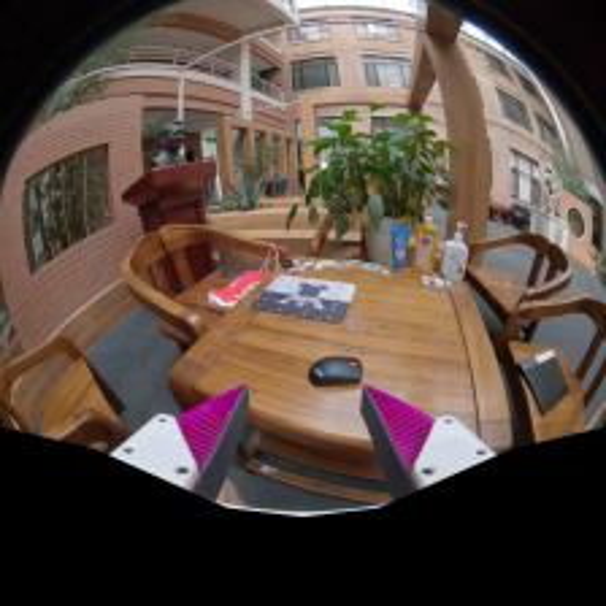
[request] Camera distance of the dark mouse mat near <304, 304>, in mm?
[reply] 622 mm
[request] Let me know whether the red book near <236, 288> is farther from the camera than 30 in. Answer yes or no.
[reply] yes
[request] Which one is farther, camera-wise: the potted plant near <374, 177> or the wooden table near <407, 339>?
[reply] the potted plant
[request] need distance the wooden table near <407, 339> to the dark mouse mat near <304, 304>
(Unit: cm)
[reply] 27.7 cm
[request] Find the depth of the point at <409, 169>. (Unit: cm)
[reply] 86.1 cm
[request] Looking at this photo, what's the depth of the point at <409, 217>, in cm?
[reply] 103.6 cm
